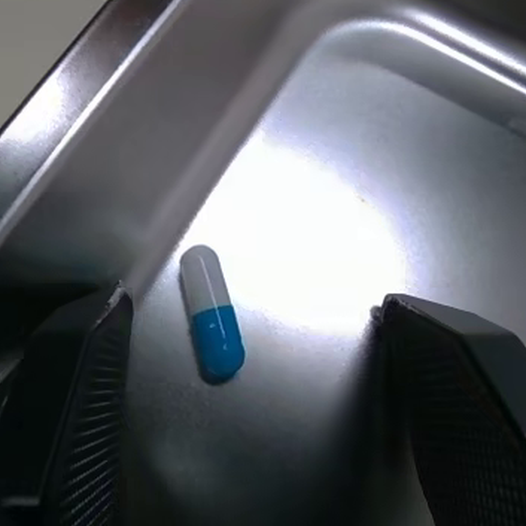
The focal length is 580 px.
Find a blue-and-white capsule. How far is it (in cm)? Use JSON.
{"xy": [219, 349], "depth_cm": 9.7}
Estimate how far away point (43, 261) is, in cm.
8.6
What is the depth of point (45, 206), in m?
0.085
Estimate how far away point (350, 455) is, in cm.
9.9
